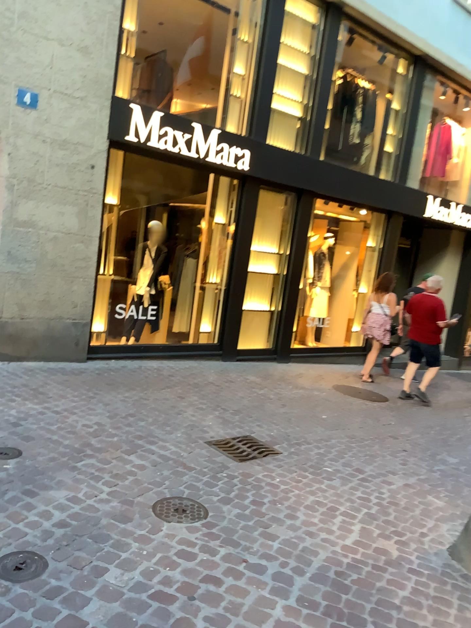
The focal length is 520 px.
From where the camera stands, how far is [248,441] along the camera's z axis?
408 centimetres

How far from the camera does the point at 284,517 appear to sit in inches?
112

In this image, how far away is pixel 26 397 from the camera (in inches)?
162

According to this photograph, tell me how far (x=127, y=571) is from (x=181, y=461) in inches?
51.7

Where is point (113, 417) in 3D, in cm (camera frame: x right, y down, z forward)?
(-95, 85, 405)

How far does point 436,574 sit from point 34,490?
2025mm

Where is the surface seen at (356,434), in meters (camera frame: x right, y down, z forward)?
(1.07, 1.13, 4.63)

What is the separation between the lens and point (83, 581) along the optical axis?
79.8 inches

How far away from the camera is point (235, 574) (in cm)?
221

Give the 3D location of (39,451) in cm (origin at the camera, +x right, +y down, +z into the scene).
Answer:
(-119, 88, 317)

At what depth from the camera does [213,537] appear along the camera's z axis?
2518 mm

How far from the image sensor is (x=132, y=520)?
2.56 meters

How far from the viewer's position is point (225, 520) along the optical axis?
8.91 feet

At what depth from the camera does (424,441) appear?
472cm

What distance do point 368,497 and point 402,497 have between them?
257 mm
